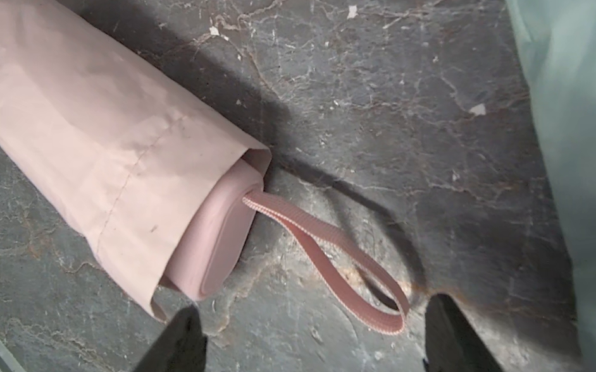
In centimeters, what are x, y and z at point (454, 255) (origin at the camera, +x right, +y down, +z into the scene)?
(5.0, 1.9, 14.0)

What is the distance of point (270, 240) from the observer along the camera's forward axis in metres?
0.176

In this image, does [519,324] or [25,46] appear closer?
[519,324]

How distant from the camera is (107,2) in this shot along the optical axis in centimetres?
21.2

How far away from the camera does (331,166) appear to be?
0.517ft

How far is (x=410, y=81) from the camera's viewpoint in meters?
0.138

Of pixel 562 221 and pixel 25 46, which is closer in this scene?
pixel 562 221

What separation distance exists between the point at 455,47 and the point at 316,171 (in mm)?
65

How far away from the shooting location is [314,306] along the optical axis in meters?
0.170

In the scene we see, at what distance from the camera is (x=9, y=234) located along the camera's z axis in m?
0.277

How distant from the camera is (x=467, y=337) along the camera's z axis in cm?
9.1

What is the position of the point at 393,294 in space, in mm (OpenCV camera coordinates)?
(31, 32, 147)

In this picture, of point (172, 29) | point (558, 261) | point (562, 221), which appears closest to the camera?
point (562, 221)

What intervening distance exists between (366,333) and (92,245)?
0.107 m

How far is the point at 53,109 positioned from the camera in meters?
0.165

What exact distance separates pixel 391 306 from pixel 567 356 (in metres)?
0.051

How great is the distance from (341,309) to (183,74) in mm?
114

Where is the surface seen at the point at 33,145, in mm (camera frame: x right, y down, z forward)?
(-107, -16, 174)

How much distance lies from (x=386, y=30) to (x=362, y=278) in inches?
3.22

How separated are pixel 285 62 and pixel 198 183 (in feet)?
0.179

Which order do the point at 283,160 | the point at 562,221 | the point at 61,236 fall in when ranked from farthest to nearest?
the point at 61,236 > the point at 283,160 > the point at 562,221

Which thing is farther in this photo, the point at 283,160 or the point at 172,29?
the point at 172,29

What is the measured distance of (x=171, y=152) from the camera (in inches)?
5.88
